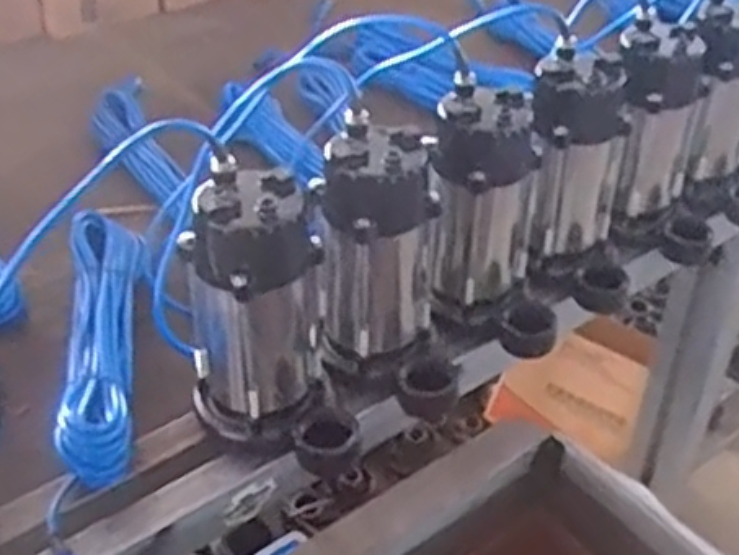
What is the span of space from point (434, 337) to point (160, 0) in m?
0.782

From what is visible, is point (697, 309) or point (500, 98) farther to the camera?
point (697, 309)

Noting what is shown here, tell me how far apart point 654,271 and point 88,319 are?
63.0 cm

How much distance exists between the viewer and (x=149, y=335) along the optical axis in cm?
104.4

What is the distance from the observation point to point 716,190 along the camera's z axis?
1168mm

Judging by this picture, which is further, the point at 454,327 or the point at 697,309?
the point at 697,309

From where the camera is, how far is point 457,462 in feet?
2.930

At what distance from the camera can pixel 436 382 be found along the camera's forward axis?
0.896 metres

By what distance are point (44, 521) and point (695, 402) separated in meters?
0.992

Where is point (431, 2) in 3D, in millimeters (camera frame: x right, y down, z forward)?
(114, -505, 1849)

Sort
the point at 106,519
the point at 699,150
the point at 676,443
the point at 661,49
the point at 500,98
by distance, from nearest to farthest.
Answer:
the point at 106,519, the point at 500,98, the point at 661,49, the point at 699,150, the point at 676,443

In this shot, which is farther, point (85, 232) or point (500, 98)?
point (85, 232)

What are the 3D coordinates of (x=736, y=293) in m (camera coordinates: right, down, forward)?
(0.498, 0.021, 1.357)

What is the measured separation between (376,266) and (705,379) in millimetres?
754

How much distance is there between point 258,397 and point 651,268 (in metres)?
0.522

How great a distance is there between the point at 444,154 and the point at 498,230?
0.314 feet

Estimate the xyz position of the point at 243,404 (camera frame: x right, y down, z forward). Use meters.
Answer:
(-0.107, 0.107, 0.860)

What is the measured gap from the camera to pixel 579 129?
981 millimetres

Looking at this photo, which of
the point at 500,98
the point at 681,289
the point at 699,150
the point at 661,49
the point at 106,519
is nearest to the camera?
the point at 106,519

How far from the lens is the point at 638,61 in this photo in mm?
1017

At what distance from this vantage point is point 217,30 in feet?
5.202

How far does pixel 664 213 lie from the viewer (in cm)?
112.6

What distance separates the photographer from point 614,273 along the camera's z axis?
1060 mm
